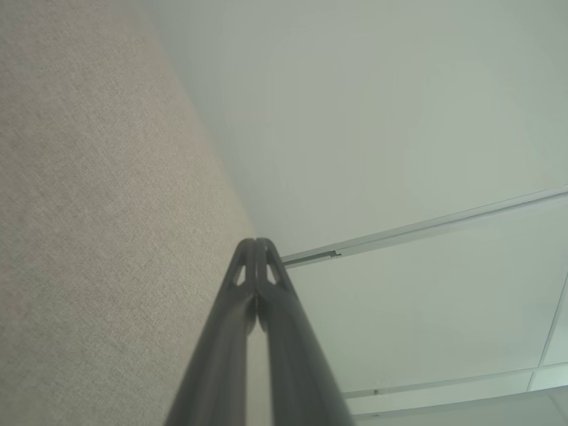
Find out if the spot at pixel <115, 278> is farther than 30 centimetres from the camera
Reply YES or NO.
NO
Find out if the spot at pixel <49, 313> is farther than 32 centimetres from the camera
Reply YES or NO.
NO
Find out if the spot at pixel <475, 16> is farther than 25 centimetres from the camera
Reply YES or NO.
YES
